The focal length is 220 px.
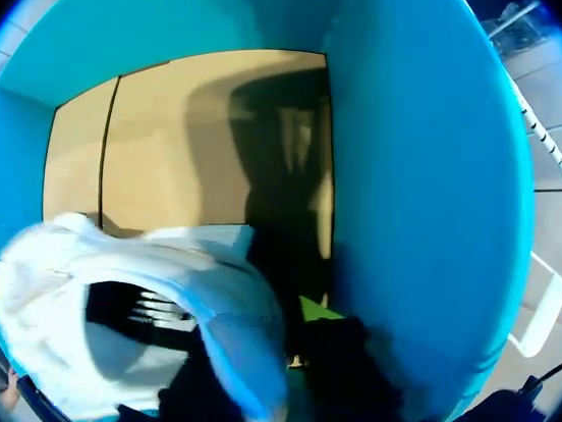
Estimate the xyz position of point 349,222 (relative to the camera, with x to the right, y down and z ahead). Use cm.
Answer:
(4.0, 0.7, 12.2)

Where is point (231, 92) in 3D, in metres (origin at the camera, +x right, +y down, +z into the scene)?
(-0.040, -0.096, 0.153)

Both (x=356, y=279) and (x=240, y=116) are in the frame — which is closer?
(x=356, y=279)

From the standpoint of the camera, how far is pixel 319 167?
15.4 centimetres

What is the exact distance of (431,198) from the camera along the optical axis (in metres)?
0.051

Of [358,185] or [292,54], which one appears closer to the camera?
[358,185]

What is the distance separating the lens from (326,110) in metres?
0.154

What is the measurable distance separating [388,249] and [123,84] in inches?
10.42

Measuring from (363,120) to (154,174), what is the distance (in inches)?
6.12

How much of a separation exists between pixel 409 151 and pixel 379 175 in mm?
25

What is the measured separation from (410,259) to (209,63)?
20.4cm

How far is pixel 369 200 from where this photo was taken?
96mm

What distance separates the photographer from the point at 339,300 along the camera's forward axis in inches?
5.18

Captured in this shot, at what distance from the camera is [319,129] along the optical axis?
0.505 feet

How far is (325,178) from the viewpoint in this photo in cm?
15.4

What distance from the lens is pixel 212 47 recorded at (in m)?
0.144

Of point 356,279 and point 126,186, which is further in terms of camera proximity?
point 126,186

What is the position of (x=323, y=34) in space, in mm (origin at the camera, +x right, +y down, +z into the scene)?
(34, -143, 128)

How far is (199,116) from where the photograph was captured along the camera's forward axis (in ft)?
0.500

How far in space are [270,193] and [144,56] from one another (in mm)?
183
